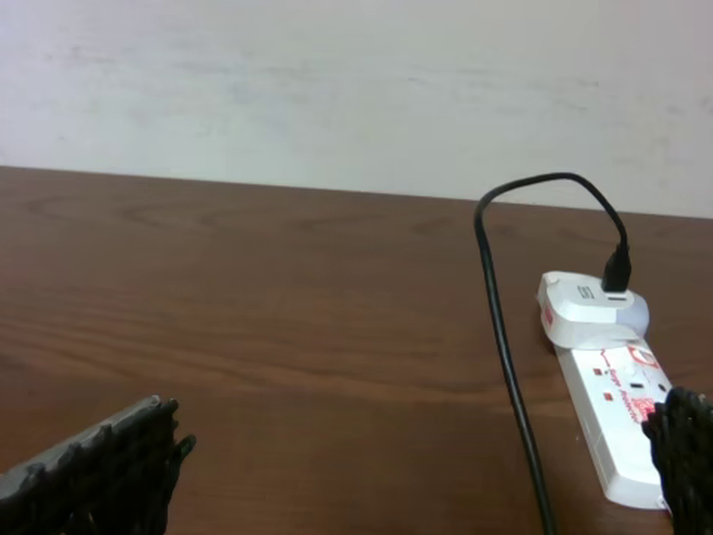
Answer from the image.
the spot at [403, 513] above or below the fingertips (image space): below
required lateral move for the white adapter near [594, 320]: right
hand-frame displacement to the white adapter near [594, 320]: right 12.9 cm, down 10.0 cm, forward 21.3 cm
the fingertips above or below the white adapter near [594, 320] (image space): below
